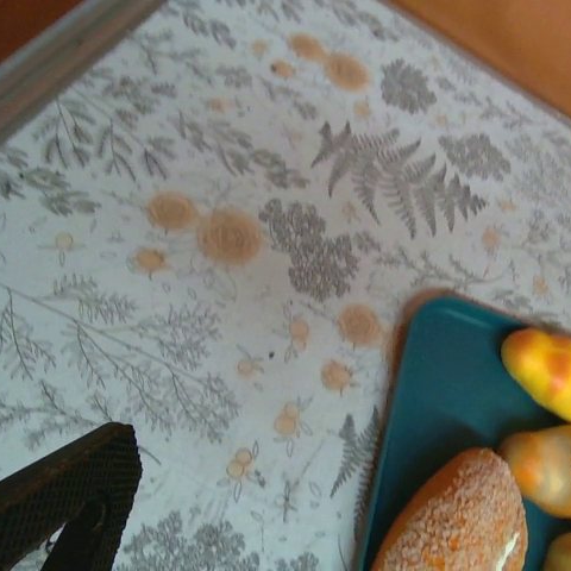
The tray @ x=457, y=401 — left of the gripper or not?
no
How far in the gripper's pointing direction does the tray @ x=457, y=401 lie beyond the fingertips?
I'd say 18.0 centimeters.
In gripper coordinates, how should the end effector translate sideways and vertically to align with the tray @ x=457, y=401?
It's 7.0 centimeters right and 14.2 centimeters down.
